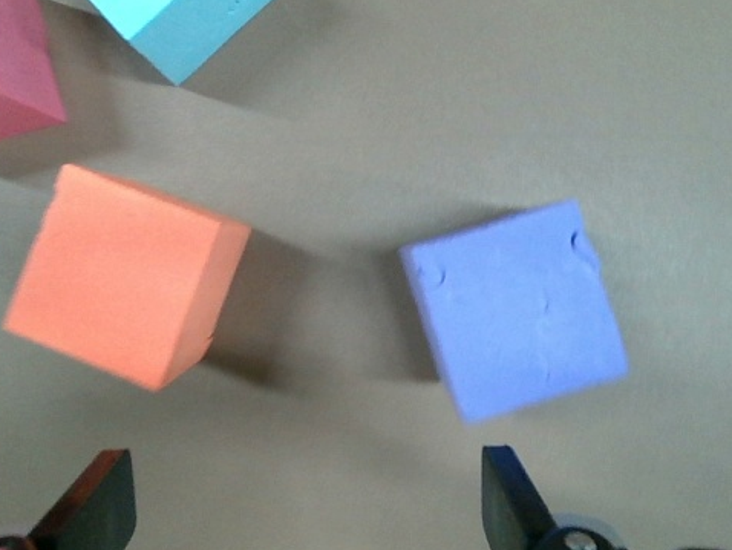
### What's the z-distance of the purple block located at 516,307 from the camera?
8.2 inches, roughly.

### Distance of the spot at pixel 539,366 from the lens?
Around 8.2 inches.

### Please tell me the depth of the orange block located at 127,273 as seen from the camera.
Roughly 7.8 inches.

### Pick the nearer of the spot at pixel 648,86 and the spot at pixel 109,256.
The spot at pixel 109,256 sits closer.

### What's the camera's distance to the spot at pixel 464,193?
It's about 10.3 inches away.

### Find the depth of the spot at pixel 529,103.
10.2 inches from the camera.

